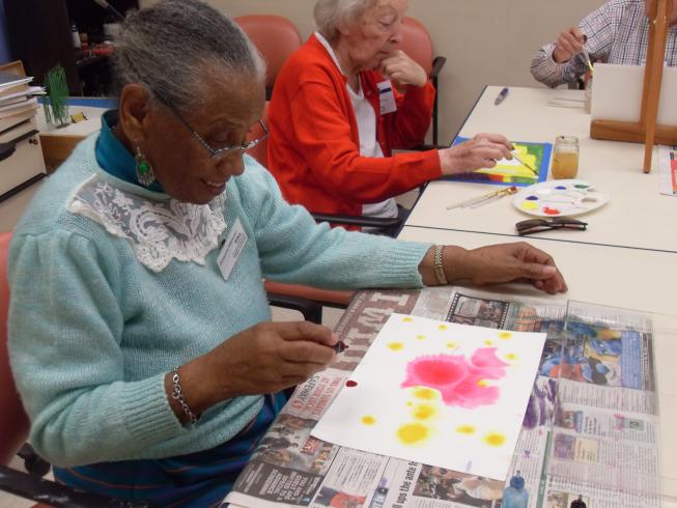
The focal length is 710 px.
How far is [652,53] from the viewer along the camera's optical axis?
6.27 ft

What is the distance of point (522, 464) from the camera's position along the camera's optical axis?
919 mm

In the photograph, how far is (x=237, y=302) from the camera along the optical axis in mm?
1229

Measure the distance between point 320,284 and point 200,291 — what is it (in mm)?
339

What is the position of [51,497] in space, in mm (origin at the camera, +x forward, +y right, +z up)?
(977, -397, -336)

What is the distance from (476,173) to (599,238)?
1.53ft

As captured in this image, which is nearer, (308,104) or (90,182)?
(90,182)

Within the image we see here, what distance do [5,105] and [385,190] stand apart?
179cm

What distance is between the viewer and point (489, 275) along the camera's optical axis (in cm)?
133

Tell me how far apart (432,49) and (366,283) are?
2.74 meters

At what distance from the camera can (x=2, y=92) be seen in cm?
282

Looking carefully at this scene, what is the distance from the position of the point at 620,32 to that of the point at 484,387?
6.74 ft

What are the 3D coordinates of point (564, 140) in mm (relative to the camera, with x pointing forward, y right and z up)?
(1887, 603, 303)

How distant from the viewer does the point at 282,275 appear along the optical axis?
1454 millimetres

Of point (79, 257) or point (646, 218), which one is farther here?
point (646, 218)

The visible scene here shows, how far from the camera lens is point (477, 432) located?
982 mm

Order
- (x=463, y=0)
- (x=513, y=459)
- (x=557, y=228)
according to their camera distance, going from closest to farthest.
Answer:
(x=513, y=459)
(x=557, y=228)
(x=463, y=0)

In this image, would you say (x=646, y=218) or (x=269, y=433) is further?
(x=646, y=218)

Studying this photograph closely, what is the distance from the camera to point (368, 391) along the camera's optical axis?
3.53 feet

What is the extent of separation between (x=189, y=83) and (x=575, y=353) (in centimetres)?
73

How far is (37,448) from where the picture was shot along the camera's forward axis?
3.31ft

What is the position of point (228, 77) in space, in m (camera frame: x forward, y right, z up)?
(1.00, -0.16, 0.25)

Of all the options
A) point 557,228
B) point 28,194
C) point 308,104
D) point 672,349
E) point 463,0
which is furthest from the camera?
point 463,0
